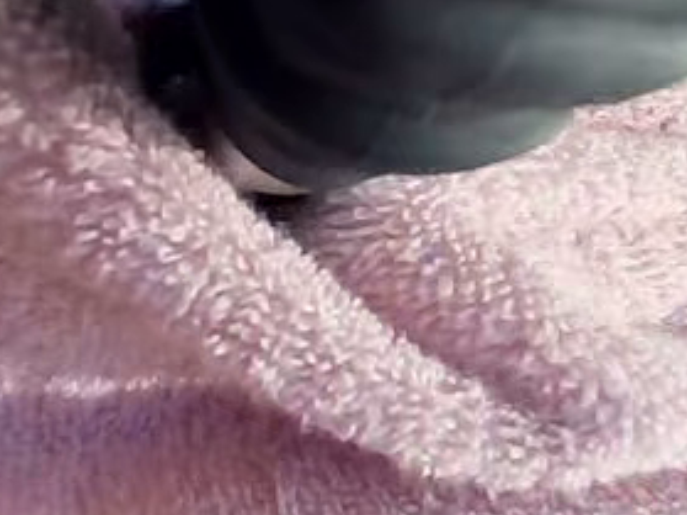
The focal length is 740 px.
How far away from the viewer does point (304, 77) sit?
0.069 metres

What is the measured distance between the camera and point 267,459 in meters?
0.086

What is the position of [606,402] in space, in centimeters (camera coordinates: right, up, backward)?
(2.9, -1.6, -9.3)

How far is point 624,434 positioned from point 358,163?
0.045m

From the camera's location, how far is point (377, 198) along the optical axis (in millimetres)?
82

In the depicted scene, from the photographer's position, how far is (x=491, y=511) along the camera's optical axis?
0.094 meters

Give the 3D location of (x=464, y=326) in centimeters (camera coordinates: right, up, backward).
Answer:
(1.3, -0.7, -8.6)

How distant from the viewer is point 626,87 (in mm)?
72

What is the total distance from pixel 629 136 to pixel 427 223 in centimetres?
3.7

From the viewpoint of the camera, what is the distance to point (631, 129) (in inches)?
4.11

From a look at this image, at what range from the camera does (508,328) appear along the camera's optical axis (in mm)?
88

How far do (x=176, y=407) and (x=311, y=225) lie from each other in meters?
0.026

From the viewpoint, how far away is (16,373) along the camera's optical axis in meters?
0.080

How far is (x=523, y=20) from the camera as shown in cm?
6.2

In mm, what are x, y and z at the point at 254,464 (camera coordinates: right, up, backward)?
(-10, -23, -86)
